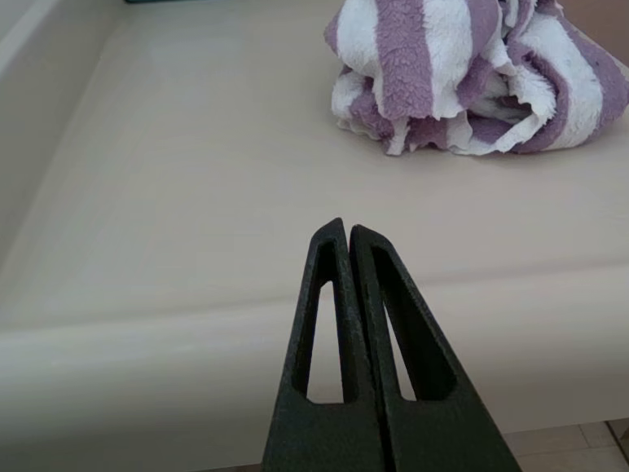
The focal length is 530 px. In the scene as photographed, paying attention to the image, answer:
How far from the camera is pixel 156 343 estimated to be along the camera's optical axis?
0.19 m

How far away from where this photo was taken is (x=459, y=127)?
261 mm

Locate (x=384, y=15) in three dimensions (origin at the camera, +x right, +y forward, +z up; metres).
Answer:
(0.032, 0.238, 0.099)

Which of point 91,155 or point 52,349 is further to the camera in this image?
point 91,155

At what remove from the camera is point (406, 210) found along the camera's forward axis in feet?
0.79

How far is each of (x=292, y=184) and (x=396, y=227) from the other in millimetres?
58

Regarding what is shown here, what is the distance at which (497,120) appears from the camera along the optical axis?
268 mm

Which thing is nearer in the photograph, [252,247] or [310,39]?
[252,247]

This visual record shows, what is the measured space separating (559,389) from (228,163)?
0.19 metres

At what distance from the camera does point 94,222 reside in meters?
0.24

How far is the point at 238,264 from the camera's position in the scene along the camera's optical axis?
0.22m

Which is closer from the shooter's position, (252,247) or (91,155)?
(252,247)

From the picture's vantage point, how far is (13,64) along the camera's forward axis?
0.863 feet

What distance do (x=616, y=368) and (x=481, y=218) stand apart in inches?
3.20

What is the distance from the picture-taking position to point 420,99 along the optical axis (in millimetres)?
236

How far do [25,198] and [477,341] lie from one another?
0.22 meters

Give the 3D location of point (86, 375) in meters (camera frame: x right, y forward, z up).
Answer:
(-0.081, 0.183, -0.050)
